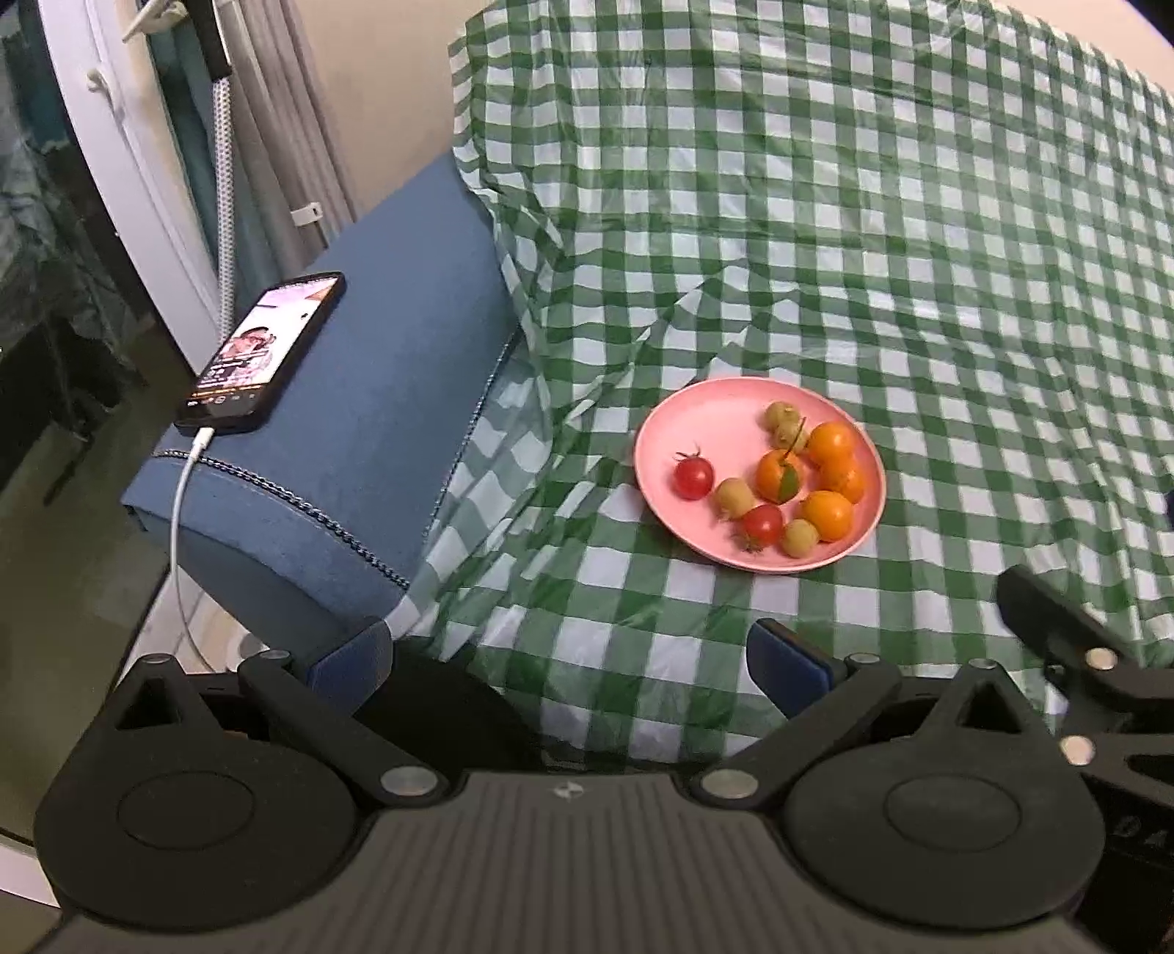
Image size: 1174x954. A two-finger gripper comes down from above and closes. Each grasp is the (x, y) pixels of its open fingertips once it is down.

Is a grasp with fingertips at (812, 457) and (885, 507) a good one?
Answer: No

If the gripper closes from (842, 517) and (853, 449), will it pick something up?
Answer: No

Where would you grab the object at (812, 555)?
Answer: [[805, 478], [889, 485]]

